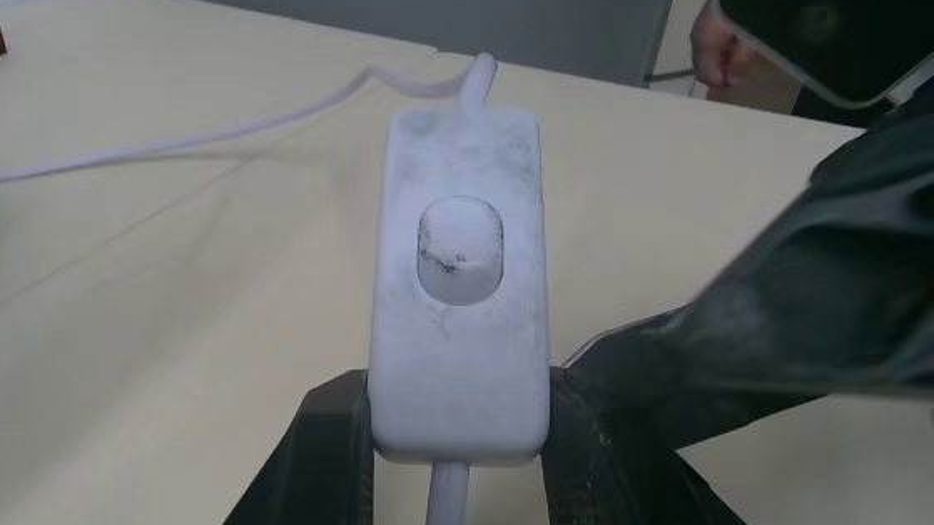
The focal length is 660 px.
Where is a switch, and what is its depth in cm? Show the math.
Location: (461, 288)
Opposite edges: (418, 250), (502, 250)
Size in pixels = 502 - 418 = 84 px
Actual size ≈ 1.1 cm
Depth = focal length · actual size / size in pixels = 660 · 1.1 / 84 = 8.6 cm
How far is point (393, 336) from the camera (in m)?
0.088
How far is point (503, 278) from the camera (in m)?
0.087
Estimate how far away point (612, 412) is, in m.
0.077
